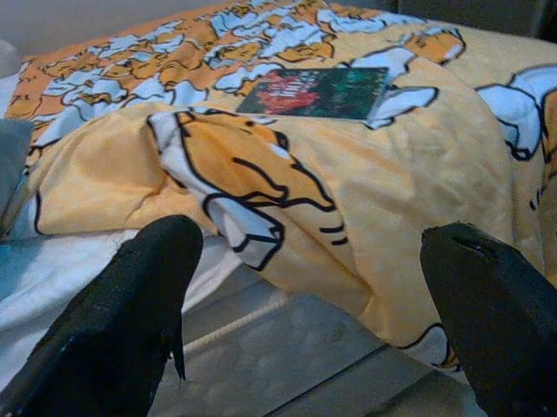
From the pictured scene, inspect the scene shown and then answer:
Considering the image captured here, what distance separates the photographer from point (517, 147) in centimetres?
45.1

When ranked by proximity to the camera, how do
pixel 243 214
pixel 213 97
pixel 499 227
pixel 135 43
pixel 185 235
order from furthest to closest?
pixel 135 43, pixel 213 97, pixel 499 227, pixel 243 214, pixel 185 235

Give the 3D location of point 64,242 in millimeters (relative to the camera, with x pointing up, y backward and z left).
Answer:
(-34, -401, 241)

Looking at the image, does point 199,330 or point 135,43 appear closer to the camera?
point 199,330

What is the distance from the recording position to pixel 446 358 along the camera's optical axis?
431 millimetres

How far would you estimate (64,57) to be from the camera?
3.609ft

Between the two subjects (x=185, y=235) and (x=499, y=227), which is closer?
(x=185, y=235)

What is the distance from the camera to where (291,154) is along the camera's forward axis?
36.6 cm

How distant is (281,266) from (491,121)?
0.311 m

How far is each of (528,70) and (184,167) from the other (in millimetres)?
489

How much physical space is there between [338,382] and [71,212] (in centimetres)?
45.7

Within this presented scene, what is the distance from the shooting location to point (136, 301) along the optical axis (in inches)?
2.60

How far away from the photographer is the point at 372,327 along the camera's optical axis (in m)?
0.428

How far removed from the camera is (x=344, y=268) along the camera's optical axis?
1.189 ft

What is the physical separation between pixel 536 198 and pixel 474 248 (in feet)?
1.633

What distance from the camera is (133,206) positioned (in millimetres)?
393

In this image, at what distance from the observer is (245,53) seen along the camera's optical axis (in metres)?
0.781

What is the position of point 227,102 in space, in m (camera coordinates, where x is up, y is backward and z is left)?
(0.172, -0.566, 0.084)

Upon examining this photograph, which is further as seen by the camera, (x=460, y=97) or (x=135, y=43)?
(x=135, y=43)

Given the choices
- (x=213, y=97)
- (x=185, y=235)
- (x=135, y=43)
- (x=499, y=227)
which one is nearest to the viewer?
(x=185, y=235)

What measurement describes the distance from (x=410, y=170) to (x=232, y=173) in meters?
0.185

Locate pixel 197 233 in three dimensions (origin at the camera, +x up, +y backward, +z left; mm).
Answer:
(-6, -104, 24)

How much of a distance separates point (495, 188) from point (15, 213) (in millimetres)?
559
